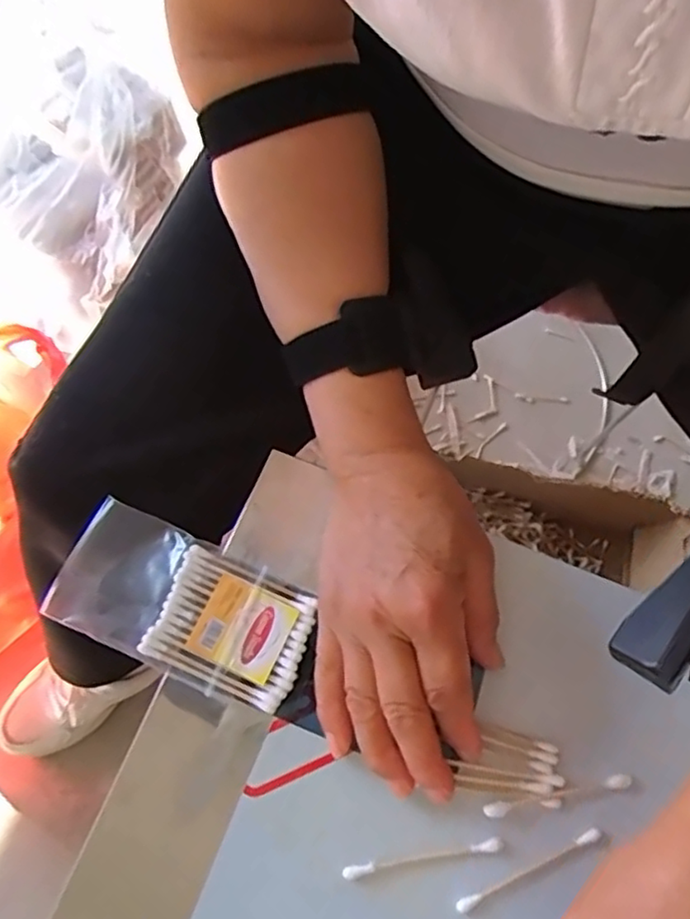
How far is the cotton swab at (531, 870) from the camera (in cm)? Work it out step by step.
Opposite edges: (456, 910), (602, 831)
Real span ≈ 7.5 cm
Apparent span = √((602 − 456)² + (910 − 831)²) = 166 px
Focal length ≈ 630 px
Depth = focal length × real span / apparent span = 630 × 7.5 / 166 = 28.5 cm
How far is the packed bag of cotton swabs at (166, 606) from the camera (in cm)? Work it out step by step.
Opposite edges: (53, 579), (312, 702)
Real span ≈ 14.4 cm
Apparent span = √((312 − 53)² + (702 − 579)²) = 287 px
Depth = focal length × real span / apparent span = 630 × 14.4 / 287 = 31.6 cm
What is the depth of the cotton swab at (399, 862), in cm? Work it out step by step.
Opposite edges: (342, 875), (503, 843)
Real span ≈ 7.4 cm
Apparent span = √((503 − 342)² + (875 − 843)²) = 164 px
Depth = focal length × real span / apparent span = 630 × 7.4 / 164 = 28.4 cm
